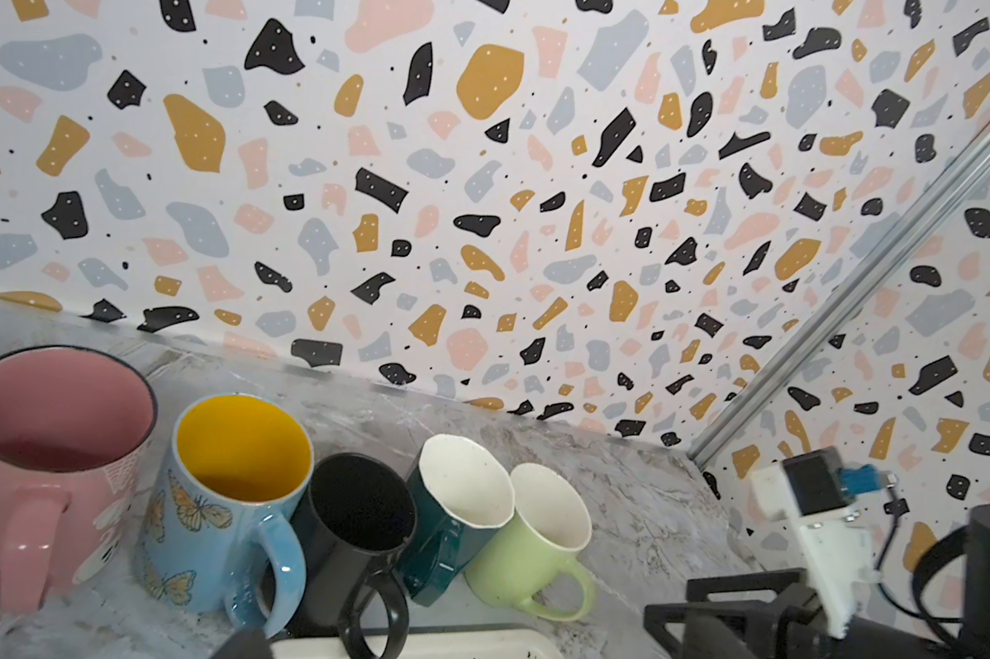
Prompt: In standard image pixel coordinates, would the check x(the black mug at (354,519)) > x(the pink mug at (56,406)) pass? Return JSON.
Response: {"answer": "yes"}

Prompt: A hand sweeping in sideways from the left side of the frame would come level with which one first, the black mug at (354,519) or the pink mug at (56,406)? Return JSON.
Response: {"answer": "the pink mug"}

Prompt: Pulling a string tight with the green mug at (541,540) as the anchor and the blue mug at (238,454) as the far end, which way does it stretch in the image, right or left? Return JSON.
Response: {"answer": "left"}

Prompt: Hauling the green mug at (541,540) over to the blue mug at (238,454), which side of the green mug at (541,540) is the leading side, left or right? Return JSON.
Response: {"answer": "left"}

